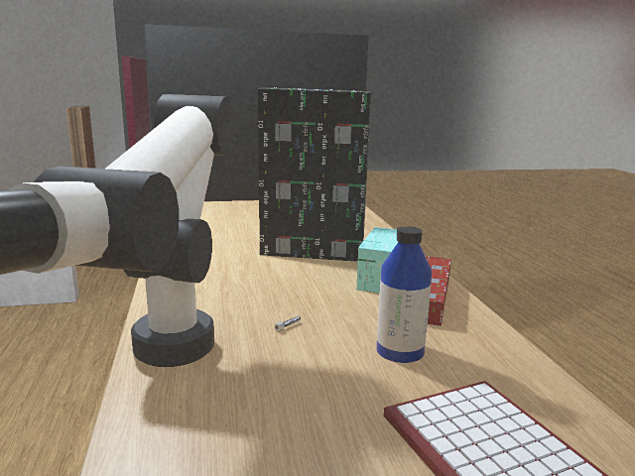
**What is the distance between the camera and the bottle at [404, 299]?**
Approximately 61.4 cm.

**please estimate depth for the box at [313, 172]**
Approximately 94.3 cm.

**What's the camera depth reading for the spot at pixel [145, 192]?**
Approximately 37.3 cm.

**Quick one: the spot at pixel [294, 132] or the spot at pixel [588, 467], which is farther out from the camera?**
The spot at pixel [294, 132].

